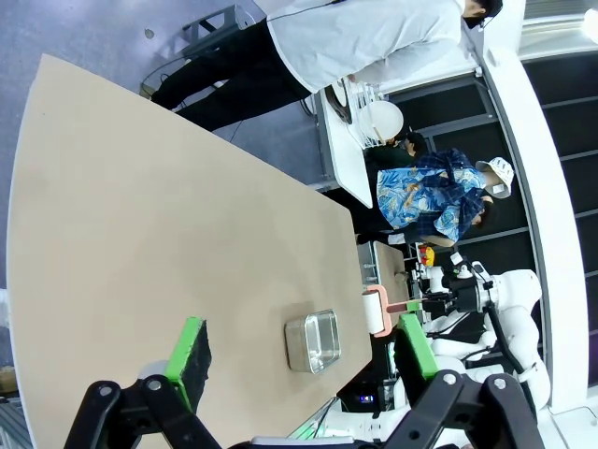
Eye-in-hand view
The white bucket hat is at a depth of 1.687 m.
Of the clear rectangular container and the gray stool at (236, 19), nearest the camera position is the clear rectangular container.
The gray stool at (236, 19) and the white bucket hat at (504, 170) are 1.727 m apart.
